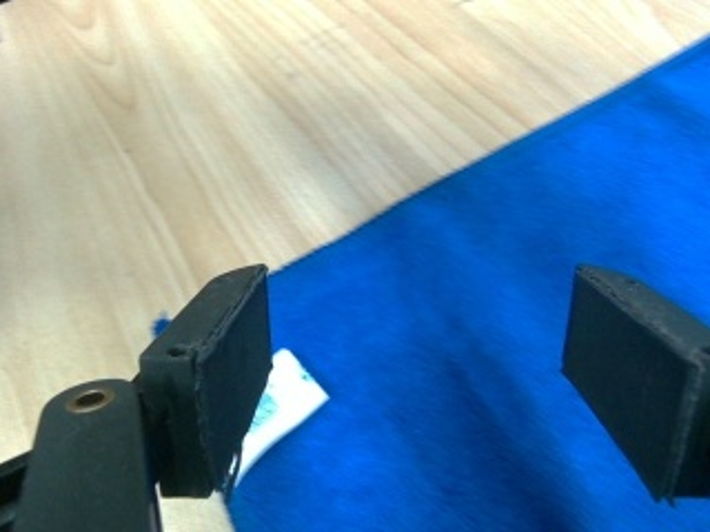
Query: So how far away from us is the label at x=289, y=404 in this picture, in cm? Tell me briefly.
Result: Somewhere near 14.2 cm.
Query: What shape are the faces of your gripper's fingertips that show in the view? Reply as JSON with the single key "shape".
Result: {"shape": "four-sided"}
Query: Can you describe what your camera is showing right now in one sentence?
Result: Two black gripper fingers are above a blue cloth with a white tag, spread on a light wooden surface.
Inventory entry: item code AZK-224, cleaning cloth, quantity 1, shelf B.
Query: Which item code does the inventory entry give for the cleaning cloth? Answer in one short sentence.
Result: The item code for the cleaning cloth is AZK-224.
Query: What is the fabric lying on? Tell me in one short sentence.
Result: The fabric is lying on a surface with a light wood grain.
